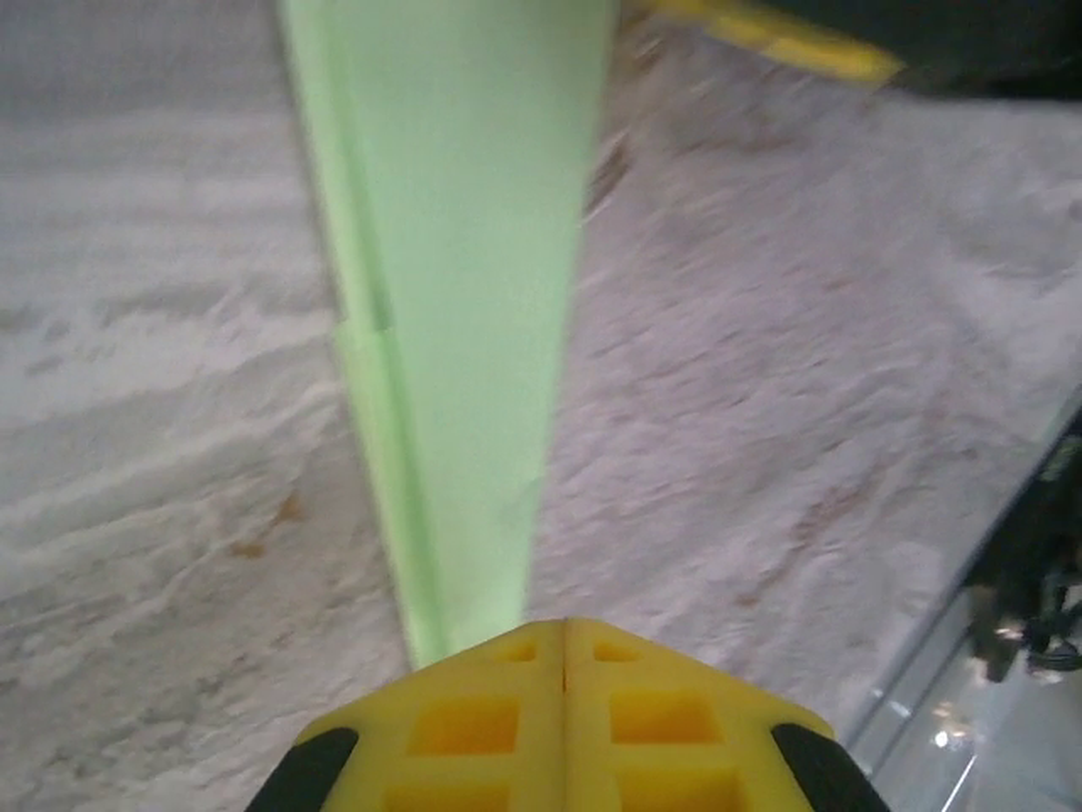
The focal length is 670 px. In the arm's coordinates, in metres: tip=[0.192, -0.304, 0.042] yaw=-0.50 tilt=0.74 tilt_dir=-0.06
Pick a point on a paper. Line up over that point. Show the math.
Paper: pixel (459, 339)
Where the gripper would land: (450, 587)
Gap right in the picture: about 0.002 m
Gap up in the picture: about 0.043 m
Picture right, in the arm's axes = (cos(yaw), sin(yaw)) = (cos(-0.50), sin(-0.50)) = (0.878, -0.479)
Picture up, in the arm's axes = (-sin(yaw), cos(yaw)) = (0.479, 0.878)
Move = gap right * picture right + gap up * picture up = 0.002 * (0.878, -0.479) + 0.043 * (0.479, 0.878) = (0.022, 0.037) m
Target = tip + move = (0.192, -0.304) + (0.022, 0.037) = (0.214, -0.267) m
Length of the move = sqrt(0.022^2 + 0.037^2) = 0.043 m
Lined up before the move (within 0.02 m)? 0.043 >= 0.02, so no
